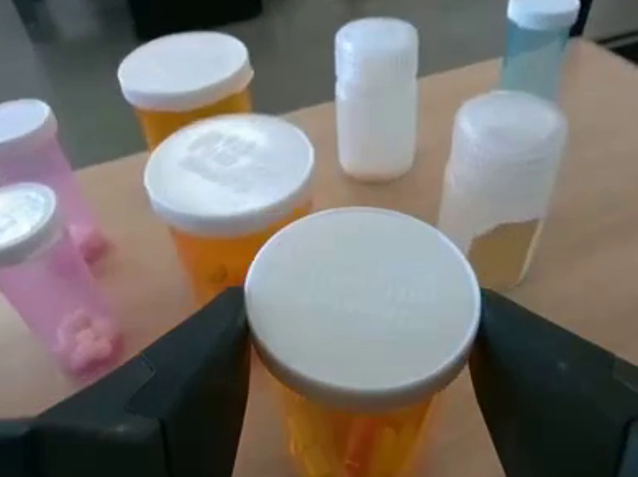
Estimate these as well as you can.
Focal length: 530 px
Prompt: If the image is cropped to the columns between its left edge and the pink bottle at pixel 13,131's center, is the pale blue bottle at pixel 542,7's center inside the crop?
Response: no

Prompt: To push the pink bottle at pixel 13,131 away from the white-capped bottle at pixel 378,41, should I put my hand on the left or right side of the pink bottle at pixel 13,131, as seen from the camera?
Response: right

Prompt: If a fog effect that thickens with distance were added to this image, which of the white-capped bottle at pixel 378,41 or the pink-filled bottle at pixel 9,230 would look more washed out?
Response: the white-capped bottle

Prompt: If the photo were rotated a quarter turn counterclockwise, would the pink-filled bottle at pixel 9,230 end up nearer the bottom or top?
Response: bottom

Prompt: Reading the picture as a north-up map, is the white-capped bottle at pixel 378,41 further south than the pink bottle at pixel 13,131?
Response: no

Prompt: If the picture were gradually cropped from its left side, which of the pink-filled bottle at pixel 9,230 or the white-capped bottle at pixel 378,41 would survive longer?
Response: the white-capped bottle

